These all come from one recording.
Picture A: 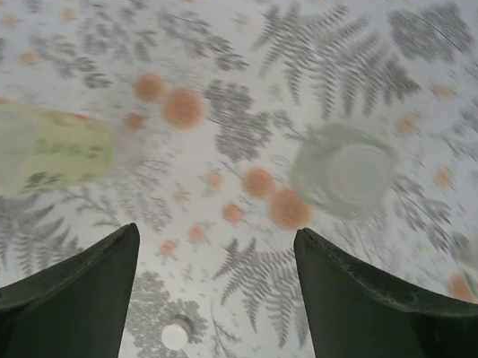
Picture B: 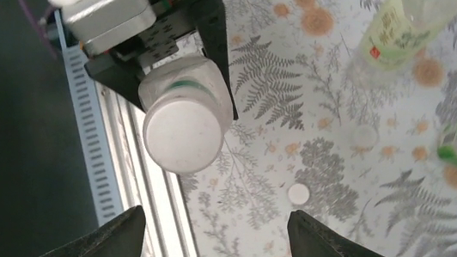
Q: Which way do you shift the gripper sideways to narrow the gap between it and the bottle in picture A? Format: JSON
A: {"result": "left"}
